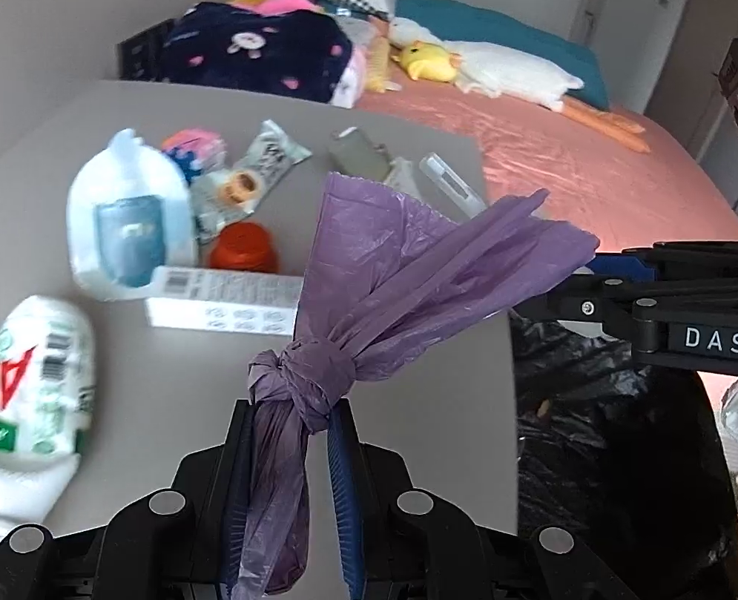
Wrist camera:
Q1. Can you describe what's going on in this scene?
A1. A black gripper is holding a knotted purple plastic bag above a grey table scattered with packaging and other small items. A bed with soft toys on it stands behind the table, and a black plastic bag is open beside it. Another black mechanical arm reaches in from the right.

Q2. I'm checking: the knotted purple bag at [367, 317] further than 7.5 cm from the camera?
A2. Yes.

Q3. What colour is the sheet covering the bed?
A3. Salmon pink.

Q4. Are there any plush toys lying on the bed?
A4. Yes, there are plush toys on the bed, including a white one and a yellow one.

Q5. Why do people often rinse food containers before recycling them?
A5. Rinsing removes leftover food that could cause smells, attract pests or contaminate other recyclables.

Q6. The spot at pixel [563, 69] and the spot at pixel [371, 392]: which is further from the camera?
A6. spot at pixel [563, 69]

